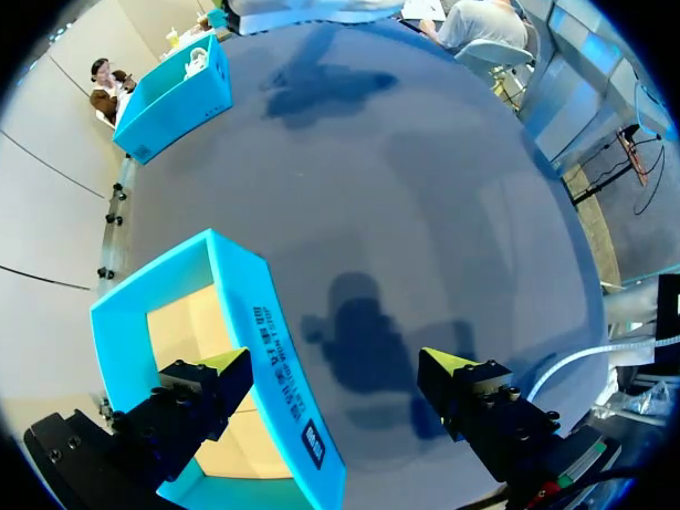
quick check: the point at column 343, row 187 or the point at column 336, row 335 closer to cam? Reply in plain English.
Weighing the point at column 343, row 187 against the point at column 336, row 335 for camera distance, the nearer is the point at column 336, row 335.
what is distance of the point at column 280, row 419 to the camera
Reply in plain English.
Looking through the camera, the point at column 280, row 419 is about 176 millimetres away.
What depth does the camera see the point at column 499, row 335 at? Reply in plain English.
The range from the camera to the point at column 499, row 335 is 285 millimetres.
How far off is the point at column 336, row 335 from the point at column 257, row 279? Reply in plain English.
The actual distance between the point at column 257, row 279 and the point at column 336, row 335 is close to 131 millimetres.
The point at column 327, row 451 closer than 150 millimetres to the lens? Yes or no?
no
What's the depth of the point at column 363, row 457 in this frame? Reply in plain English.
Measured from the camera, the point at column 363, row 457 is 256 millimetres away.
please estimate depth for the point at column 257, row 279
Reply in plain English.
The camera depth at the point at column 257, row 279 is 282 millimetres.
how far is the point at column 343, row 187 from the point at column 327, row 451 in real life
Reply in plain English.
The actual distance between the point at column 327, row 451 and the point at column 343, row 187 is close to 390 millimetres.
